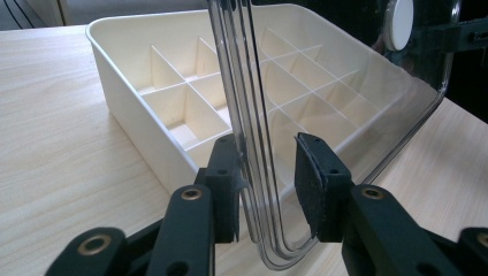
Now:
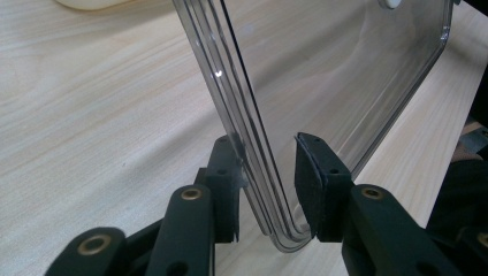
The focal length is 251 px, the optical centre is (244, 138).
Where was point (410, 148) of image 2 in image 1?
out of view
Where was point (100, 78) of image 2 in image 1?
out of view
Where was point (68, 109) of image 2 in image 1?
out of view
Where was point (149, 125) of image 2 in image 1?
out of view
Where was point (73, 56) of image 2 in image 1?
out of view
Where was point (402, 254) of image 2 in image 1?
on the gripper
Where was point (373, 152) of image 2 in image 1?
out of view
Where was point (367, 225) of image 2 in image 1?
on the gripper
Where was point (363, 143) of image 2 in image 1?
out of view
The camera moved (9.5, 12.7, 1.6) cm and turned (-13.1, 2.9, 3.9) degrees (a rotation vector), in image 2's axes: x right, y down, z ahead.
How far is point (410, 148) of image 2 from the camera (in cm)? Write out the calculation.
In image 1: out of view, so can't triangulate
Depth ~ 21.0 cm
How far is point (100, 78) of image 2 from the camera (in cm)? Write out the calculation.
In image 1: out of view, so can't triangulate
Depth ~ 16.4 cm
